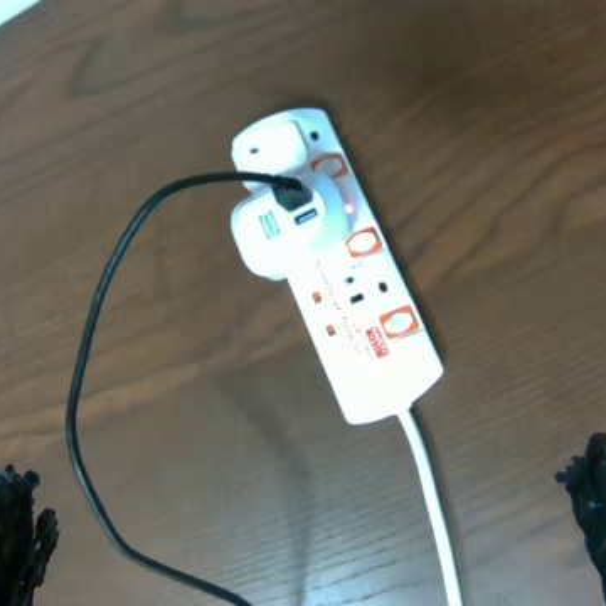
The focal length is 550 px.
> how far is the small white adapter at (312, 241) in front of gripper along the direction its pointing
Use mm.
235 mm
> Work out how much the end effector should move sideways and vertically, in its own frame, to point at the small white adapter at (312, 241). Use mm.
right: 16 mm, then down: 31 mm
